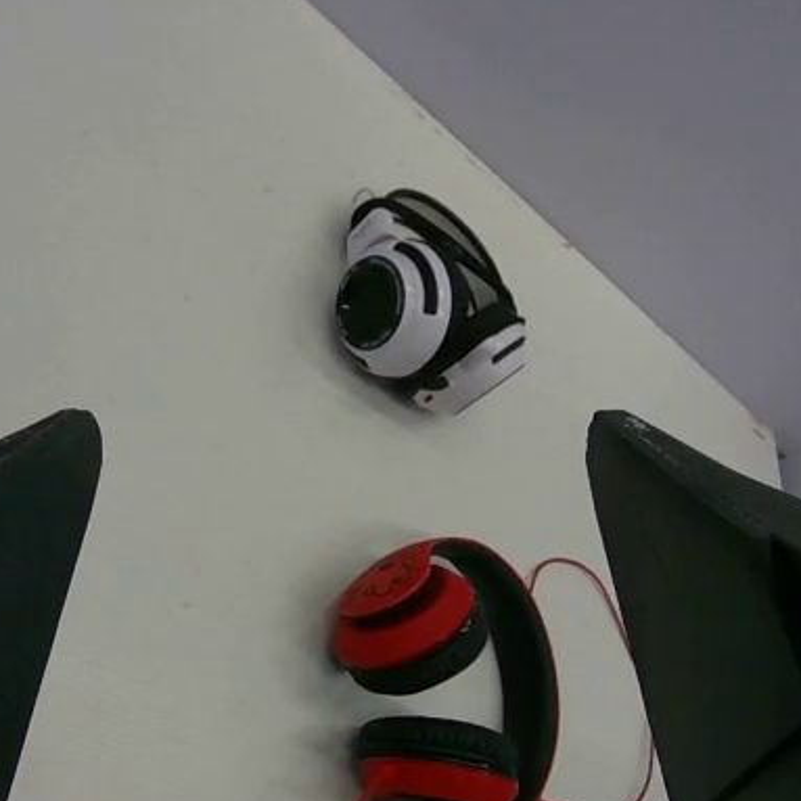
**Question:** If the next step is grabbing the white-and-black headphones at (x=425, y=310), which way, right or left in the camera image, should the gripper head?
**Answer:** right

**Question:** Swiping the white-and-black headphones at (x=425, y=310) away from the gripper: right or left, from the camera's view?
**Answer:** right

